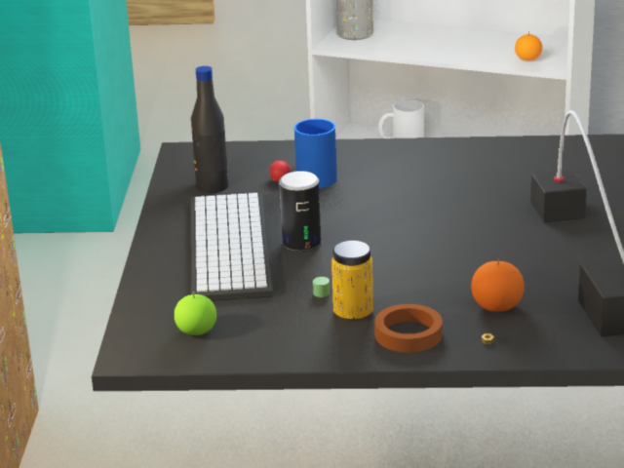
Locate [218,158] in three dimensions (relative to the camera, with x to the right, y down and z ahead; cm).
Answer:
(-16.8, -13.7, 272.5)

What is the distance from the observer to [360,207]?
2.680 m

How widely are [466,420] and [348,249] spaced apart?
99.6cm

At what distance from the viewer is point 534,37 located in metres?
3.400

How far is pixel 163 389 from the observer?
2.230 m

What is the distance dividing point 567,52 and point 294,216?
41.97 inches

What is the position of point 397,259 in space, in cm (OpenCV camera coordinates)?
(14.2, 4.3, 250.3)

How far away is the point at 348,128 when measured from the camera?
12.591 feet

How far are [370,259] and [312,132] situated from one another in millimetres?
531

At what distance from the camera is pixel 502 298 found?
2.301 meters

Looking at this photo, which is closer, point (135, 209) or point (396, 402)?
point (396, 402)

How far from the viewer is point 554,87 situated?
3.622m

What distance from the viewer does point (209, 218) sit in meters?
2.623

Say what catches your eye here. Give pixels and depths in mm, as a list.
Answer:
- keyboard (229, 247): 2534 mm

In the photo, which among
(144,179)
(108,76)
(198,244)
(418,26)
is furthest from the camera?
(144,179)

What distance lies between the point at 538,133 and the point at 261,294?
1476 mm

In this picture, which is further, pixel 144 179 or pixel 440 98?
pixel 144 179

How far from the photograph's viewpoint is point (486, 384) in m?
2.205
